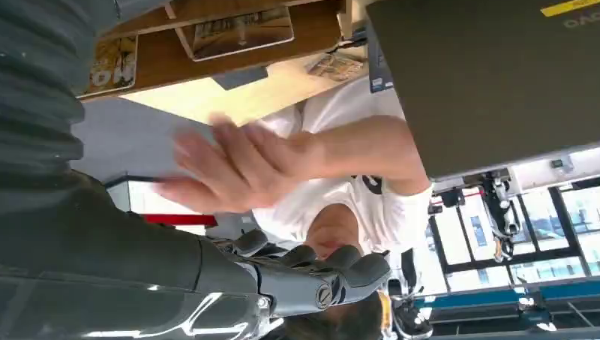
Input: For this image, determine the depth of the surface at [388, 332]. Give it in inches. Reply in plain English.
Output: The estimated depth of the surface at [388, 332] from the camera is 75.6 inches.
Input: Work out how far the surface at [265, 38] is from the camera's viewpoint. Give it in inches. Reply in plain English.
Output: Along the camera's viewing axis, the surface at [265, 38] is 7.0 inches out.
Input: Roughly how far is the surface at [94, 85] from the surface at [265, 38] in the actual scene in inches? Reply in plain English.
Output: The surface at [94, 85] and the surface at [265, 38] sit about 3.8 inches from each other.
